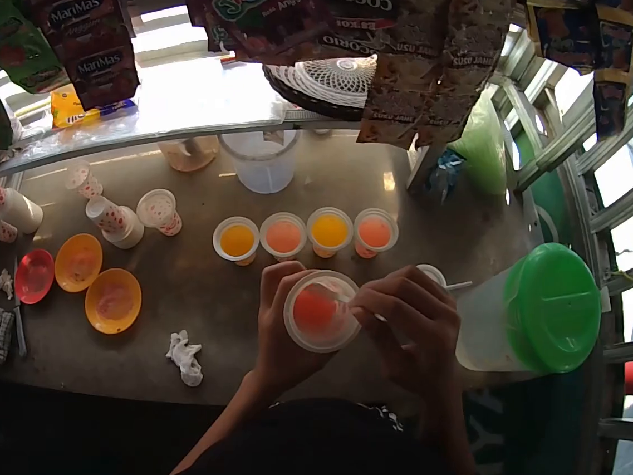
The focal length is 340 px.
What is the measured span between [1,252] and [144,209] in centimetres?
46.3

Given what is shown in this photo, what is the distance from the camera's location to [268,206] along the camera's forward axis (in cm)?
65.0

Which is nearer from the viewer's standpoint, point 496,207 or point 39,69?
point 39,69

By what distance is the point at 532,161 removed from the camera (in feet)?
2.008

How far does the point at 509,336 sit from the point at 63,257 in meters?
0.779

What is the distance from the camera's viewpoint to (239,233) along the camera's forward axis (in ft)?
1.722

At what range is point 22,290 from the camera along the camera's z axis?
52.6 centimetres

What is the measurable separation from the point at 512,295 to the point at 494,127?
35.3 cm

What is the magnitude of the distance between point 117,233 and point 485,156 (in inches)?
26.98

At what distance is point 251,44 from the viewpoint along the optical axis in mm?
232

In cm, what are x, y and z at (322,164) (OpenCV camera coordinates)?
(1.4, -14.4, 67.3)

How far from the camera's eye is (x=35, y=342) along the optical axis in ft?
1.626

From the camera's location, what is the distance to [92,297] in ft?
1.751

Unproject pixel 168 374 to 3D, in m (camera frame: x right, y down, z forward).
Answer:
(-0.246, 0.232, 0.509)

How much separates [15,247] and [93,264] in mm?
263

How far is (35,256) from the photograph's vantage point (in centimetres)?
55.4

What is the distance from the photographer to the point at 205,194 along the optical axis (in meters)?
0.642

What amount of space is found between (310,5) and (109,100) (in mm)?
243

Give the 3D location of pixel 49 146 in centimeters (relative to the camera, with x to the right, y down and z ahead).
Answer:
(-45.7, -18.3, 45.6)
